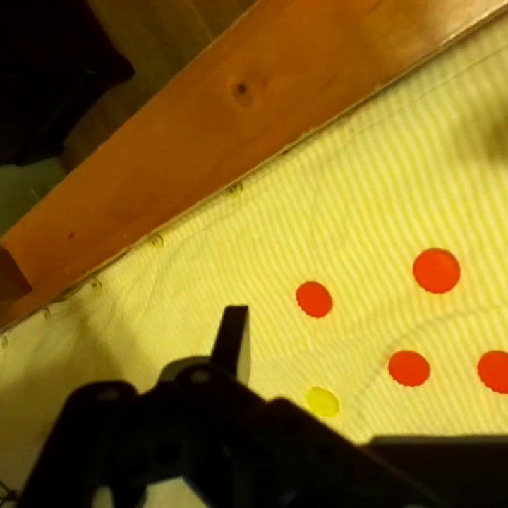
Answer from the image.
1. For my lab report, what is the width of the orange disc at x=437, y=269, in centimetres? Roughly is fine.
approx. 3 centimetres
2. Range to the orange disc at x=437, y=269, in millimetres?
approx. 357 millimetres
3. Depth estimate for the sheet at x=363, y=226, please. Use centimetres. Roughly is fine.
approx. 37 centimetres
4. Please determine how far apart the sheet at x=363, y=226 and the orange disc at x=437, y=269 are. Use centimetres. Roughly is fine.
approx. 6 centimetres
